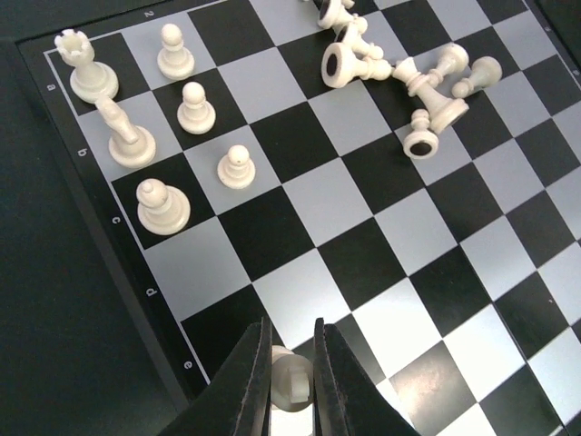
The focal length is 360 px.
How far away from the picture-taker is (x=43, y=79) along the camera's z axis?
0.147m

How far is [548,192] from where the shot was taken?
18.7 centimetres

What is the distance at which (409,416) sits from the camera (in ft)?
0.486

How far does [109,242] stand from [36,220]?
0.126ft

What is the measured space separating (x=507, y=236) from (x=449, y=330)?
5.8 cm

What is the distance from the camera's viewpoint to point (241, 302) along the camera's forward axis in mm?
144

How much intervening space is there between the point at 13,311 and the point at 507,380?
214 millimetres

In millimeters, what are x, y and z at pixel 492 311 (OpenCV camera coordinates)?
(94, 43, 166)

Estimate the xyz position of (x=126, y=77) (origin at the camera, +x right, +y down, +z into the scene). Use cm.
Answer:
(-7.2, -6.2, 15.4)

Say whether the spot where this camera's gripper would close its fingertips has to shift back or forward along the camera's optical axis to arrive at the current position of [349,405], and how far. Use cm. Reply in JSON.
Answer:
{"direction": "back", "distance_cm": 4.1}

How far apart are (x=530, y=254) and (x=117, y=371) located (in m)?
0.198

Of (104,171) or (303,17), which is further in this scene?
(303,17)

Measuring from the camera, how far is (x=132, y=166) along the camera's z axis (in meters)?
0.143

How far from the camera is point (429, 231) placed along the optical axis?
0.167 metres

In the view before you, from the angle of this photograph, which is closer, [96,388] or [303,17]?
[96,388]

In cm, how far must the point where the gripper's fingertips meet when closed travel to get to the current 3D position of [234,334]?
5.2

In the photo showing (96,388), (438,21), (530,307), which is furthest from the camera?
(438,21)

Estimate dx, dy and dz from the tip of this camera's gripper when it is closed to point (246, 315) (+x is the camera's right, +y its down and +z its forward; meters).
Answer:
(-0.019, 0.005, 0.047)

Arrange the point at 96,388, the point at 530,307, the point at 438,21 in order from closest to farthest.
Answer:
the point at 96,388 < the point at 530,307 < the point at 438,21

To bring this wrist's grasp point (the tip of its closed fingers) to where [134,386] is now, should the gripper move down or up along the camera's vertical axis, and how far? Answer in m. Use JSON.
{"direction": "down", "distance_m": 0.034}

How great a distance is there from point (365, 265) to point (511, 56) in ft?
0.504

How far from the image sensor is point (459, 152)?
0.180 meters

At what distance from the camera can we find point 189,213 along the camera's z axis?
14.4cm

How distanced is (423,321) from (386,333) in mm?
19

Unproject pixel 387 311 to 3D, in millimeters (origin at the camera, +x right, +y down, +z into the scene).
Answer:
(42, 40, 155)

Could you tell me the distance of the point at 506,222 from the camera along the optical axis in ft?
0.581

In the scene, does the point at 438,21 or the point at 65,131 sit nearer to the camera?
the point at 65,131
